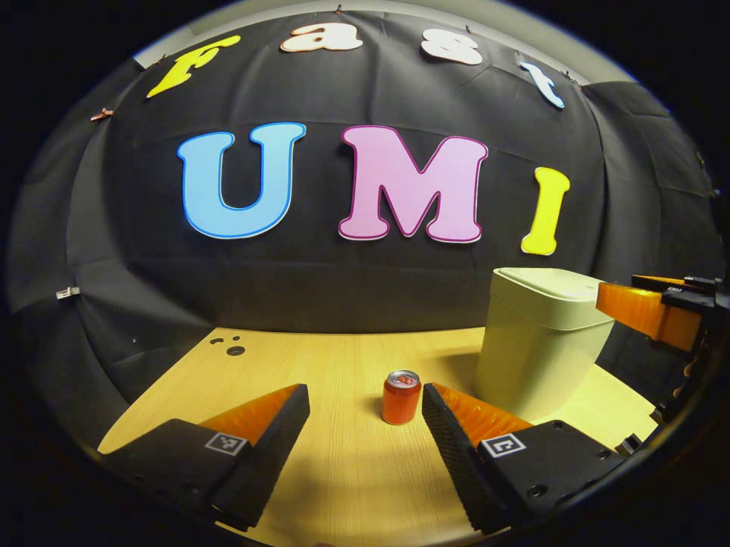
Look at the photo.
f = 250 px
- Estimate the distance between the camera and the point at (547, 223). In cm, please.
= 56.3
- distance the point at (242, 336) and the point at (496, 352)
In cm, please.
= 67.6
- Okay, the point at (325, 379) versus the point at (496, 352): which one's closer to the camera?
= point at (496, 352)
